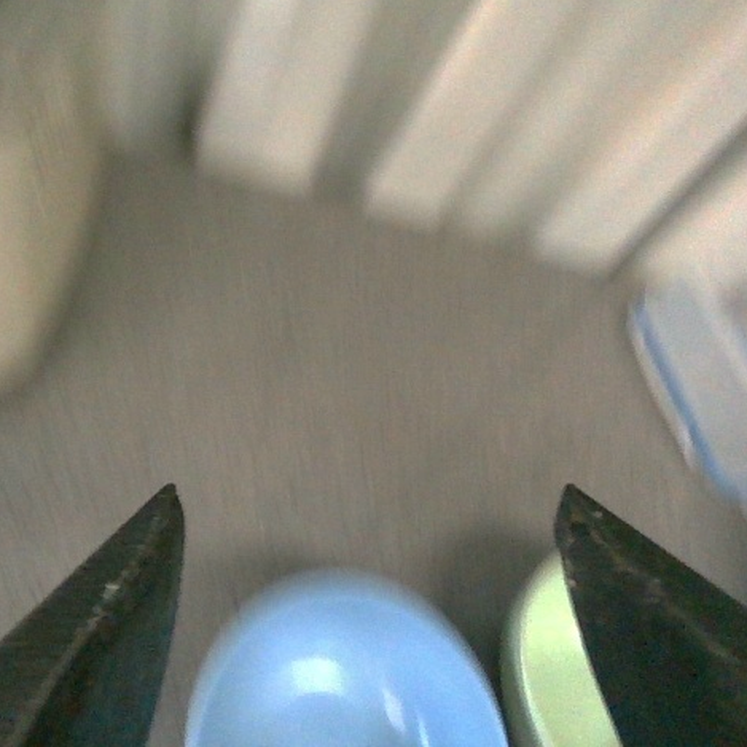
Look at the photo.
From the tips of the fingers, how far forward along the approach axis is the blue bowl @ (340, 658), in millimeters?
104mm

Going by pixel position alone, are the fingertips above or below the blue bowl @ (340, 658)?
above

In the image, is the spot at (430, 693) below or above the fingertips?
below

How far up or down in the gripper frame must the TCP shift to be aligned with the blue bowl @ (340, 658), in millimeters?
down 182mm

